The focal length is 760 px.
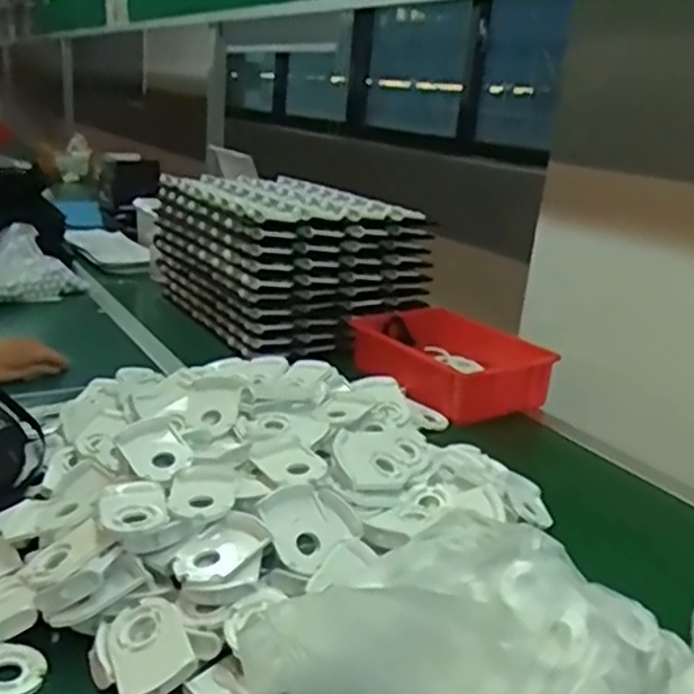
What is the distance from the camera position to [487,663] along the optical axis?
51.8 centimetres

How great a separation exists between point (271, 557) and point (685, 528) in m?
0.74

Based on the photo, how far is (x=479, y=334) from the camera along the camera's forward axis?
1.43m

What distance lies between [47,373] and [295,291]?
41.4cm

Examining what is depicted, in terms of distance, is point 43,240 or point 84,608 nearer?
point 84,608

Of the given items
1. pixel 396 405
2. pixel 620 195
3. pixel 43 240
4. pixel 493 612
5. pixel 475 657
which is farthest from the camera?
pixel 43 240

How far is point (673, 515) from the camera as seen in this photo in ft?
3.75

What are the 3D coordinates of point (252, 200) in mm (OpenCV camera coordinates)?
(-174, -268, 1389)

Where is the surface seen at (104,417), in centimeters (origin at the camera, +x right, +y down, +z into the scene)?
(-28.7, 8.3, 89.4)

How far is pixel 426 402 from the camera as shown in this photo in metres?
1.17

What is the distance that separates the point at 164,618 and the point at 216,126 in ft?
6.54

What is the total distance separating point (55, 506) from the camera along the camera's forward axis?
0.72 meters

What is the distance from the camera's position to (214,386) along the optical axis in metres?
0.90

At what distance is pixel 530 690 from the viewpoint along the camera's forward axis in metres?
0.51

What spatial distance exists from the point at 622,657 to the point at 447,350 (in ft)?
2.99

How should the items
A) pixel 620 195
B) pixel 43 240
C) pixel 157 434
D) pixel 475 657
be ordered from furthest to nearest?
pixel 43 240 → pixel 620 195 → pixel 157 434 → pixel 475 657

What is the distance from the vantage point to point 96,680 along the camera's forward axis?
56.1 centimetres

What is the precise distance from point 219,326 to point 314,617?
3.123 feet

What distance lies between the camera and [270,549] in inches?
26.00

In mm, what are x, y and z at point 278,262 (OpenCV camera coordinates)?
(-114, -140, 1259)

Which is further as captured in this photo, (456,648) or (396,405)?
(396,405)

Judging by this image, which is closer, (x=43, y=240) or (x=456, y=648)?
(x=456, y=648)

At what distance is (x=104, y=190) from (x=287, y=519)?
7.253 feet
